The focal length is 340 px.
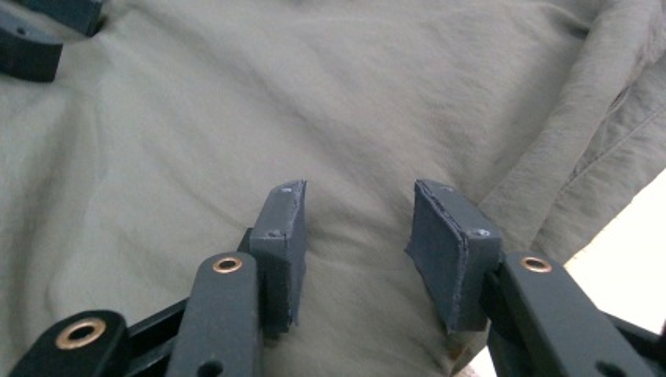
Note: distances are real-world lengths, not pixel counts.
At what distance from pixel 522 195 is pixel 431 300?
0.133 feet

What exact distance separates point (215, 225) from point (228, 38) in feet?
0.304

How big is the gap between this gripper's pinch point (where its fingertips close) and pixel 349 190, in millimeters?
8

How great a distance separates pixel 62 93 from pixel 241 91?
7.9 centimetres

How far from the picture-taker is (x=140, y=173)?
0.137 m

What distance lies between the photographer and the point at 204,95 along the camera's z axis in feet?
0.499

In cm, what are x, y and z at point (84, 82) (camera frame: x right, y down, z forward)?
(-11.5, -5.0, 15.7)

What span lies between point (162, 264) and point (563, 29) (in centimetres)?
19.2

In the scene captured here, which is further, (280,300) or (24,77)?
(24,77)

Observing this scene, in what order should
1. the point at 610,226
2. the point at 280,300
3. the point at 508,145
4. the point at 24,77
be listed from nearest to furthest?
the point at 280,300 < the point at 610,226 < the point at 508,145 < the point at 24,77

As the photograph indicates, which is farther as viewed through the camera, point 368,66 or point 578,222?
point 368,66

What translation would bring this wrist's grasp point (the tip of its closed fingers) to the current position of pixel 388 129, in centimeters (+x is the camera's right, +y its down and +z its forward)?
(1.2, -3.0, 1.4)

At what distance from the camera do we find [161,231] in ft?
0.371

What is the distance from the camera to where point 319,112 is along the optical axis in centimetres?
14.1

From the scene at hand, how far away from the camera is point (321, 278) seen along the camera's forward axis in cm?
9.8

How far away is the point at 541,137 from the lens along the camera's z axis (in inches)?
4.38

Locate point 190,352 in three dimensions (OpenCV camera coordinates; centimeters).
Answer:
(-2.0, 2.4, 4.9)

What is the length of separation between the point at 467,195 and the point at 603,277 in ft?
0.155

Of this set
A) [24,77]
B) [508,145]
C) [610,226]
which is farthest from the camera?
[24,77]

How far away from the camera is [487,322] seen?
0.077 meters

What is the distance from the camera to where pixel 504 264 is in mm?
69

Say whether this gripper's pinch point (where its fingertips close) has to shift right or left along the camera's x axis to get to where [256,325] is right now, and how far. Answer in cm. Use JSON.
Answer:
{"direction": "left", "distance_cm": 2.1}

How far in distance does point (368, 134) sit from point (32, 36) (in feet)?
0.444

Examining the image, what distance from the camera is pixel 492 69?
141 mm

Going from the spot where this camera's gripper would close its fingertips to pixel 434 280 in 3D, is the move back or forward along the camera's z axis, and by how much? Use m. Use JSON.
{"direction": "back", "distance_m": 0.026}

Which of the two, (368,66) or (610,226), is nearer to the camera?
(610,226)

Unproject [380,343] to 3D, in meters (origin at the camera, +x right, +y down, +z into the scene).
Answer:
(0.013, 0.040, 0.088)
